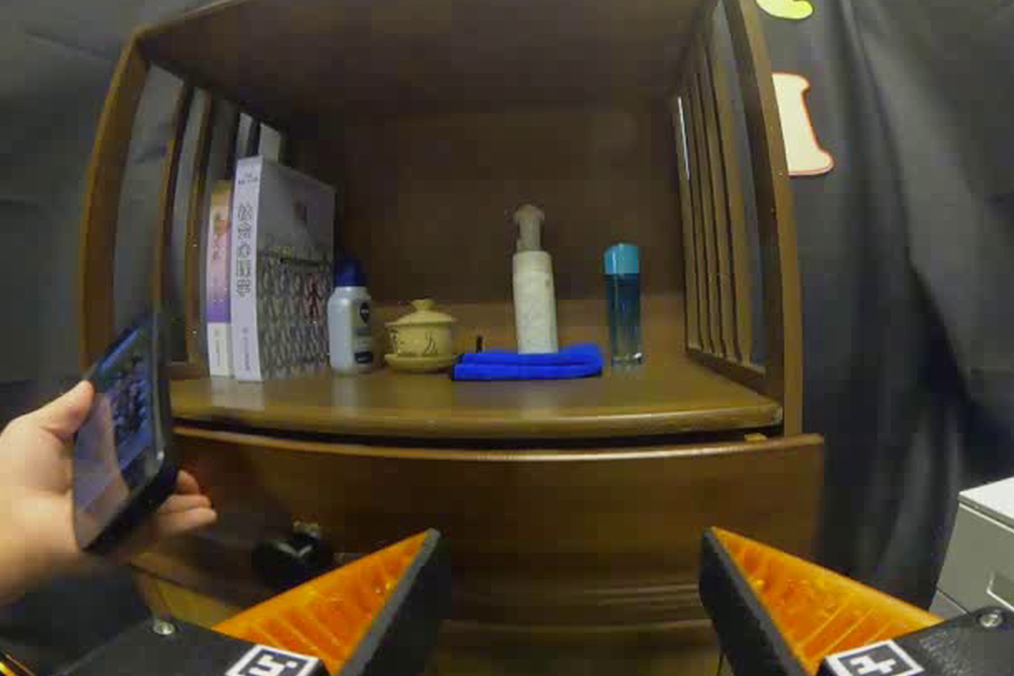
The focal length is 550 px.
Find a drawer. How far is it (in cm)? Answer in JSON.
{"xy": [508, 505], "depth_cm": 28.6}
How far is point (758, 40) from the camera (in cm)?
30.4
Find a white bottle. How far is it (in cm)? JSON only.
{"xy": [350, 323], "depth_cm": 55.3}
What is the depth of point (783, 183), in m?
0.30
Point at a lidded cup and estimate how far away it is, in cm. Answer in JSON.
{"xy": [422, 335], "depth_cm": 54.8}
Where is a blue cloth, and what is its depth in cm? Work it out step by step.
Pixel: (528, 362)
Edge pixels: (451, 368), (602, 359)
Size in pixels = sqrt((602 - 451)^2 + (368 - 359)^2) = 151 px
Physical size: about 14.6 cm
Distance = focal length * physical size / size in pixels = 550 * 14.6 / 151 = 53.2 cm
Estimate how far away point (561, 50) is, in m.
0.54
